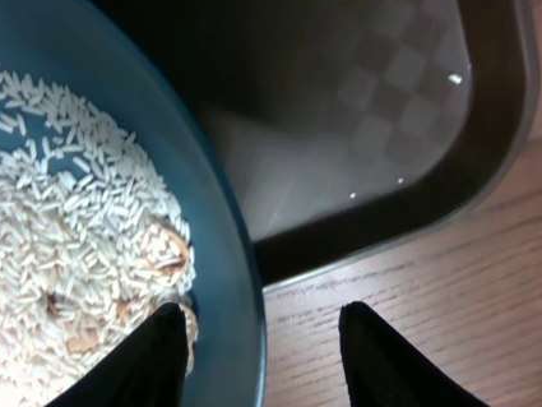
Question: If a wipe transition reveals the image starting from the right edge, is the gripper revealed before or after the rice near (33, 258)?
Answer: before

Question: Poking the rice so it moves away from the image's vertical centre line: right or left side?
Answer: right

